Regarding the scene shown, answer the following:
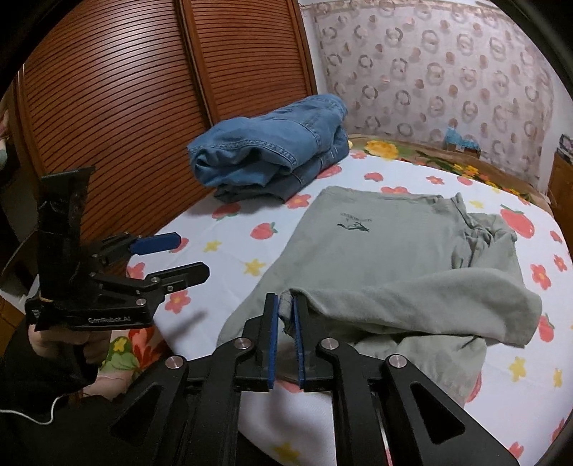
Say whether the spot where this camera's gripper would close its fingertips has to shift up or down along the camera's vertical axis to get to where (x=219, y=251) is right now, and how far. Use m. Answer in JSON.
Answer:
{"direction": "up", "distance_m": 0.029}

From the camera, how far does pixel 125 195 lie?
62.9 centimetres

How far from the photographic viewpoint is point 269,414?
0.421 feet

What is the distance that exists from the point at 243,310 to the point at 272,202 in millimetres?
187

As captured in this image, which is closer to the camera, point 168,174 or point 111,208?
point 111,208

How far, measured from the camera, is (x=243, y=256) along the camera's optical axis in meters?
0.259

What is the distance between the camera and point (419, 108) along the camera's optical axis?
1374 millimetres

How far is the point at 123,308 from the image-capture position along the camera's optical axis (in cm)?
11.3

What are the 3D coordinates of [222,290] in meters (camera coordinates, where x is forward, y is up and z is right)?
(0.226, -0.046, -0.066)

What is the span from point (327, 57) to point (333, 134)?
1.963 meters

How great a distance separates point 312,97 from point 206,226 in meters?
0.344

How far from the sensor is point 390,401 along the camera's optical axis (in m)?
0.054

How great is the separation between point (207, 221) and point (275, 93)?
0.947m

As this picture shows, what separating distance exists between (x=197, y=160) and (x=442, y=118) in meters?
1.965

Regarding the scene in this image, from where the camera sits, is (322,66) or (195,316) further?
(322,66)

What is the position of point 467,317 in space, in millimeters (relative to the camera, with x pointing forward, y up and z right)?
(138, -62, 157)

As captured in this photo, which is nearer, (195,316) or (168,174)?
(195,316)

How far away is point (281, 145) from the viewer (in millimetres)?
302

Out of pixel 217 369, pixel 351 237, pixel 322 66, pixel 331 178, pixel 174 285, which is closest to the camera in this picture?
pixel 217 369

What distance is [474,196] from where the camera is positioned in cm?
26.4

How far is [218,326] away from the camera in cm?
19.4

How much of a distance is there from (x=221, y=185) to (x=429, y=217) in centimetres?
31.8

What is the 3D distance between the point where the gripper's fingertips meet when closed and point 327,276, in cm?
9.7

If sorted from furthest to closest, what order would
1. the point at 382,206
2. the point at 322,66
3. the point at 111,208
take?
the point at 322,66
the point at 111,208
the point at 382,206

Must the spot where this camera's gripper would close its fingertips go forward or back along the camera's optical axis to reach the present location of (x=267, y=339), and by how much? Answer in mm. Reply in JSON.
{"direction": "back", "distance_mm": 46}

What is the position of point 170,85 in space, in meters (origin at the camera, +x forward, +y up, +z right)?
(0.588, 0.591, -0.421)

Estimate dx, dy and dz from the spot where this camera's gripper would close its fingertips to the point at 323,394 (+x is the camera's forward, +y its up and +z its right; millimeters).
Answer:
(5, -70, 26)
